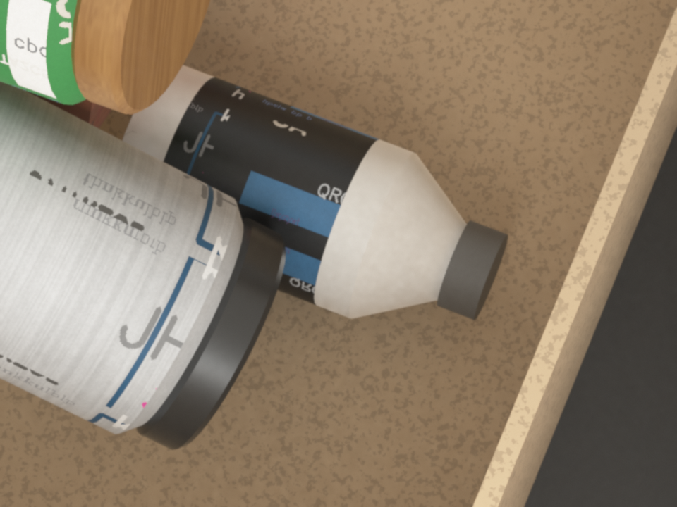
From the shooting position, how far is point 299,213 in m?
0.735

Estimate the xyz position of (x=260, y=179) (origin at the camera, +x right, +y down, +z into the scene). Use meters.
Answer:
(-0.025, -0.023, 0.738)

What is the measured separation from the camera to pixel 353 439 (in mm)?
769

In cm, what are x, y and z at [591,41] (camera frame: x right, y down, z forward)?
(8.8, -7.4, 81.3)

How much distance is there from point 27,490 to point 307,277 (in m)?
0.118

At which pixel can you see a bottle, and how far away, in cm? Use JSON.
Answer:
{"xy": [325, 199], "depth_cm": 73.5}

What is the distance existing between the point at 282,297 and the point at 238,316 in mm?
102

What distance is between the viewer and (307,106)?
2.650 ft

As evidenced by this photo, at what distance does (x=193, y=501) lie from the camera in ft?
2.505

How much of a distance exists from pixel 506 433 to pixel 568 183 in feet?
0.704

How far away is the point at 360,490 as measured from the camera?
763 mm

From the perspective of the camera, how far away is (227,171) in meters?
0.739

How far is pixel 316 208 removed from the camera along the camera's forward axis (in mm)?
735

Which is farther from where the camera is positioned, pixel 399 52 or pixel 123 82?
pixel 399 52

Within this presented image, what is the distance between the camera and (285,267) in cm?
74.4

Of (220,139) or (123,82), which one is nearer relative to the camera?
(123,82)

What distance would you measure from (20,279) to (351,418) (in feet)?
0.488

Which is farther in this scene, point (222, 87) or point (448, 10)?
point (448, 10)
